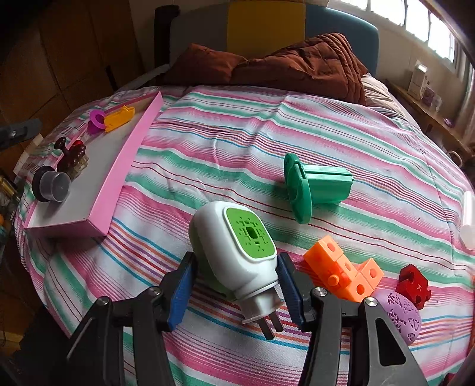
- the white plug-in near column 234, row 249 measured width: 4 cm
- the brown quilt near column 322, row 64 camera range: 30 cm
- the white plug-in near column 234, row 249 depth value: 9 cm
